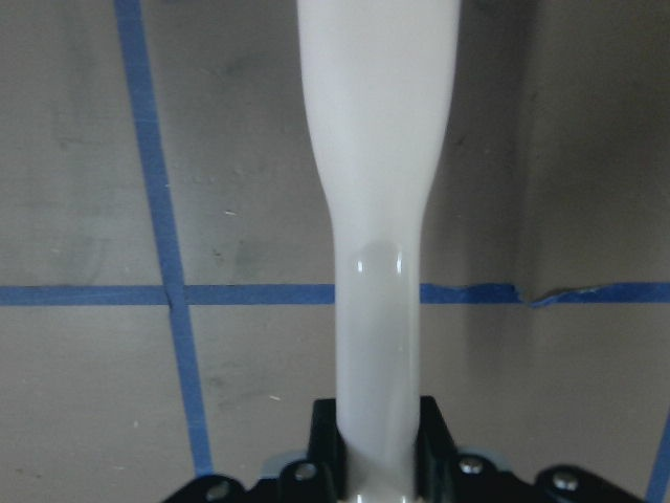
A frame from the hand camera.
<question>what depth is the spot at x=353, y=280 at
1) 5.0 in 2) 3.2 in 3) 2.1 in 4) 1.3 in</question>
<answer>1</answer>
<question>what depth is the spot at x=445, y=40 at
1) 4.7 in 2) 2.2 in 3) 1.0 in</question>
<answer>1</answer>
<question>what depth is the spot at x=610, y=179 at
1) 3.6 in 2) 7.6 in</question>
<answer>2</answer>
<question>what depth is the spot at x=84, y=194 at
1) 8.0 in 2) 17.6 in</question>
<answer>1</answer>
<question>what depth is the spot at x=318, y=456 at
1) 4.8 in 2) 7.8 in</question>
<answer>1</answer>
